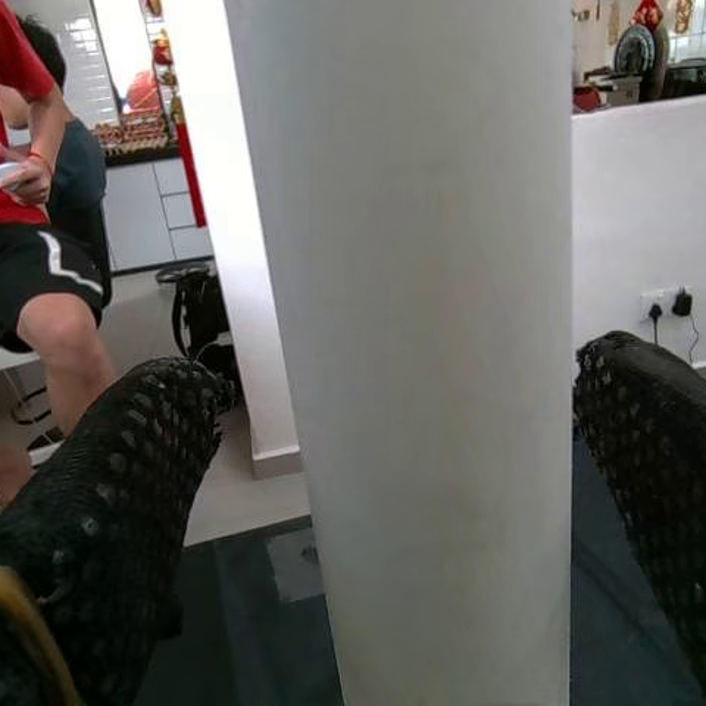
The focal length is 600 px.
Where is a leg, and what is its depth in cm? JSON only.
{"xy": [56, 322], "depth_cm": 94.7}
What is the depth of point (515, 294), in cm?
7.2
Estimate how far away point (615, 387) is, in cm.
8.5
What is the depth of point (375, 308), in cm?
7.1
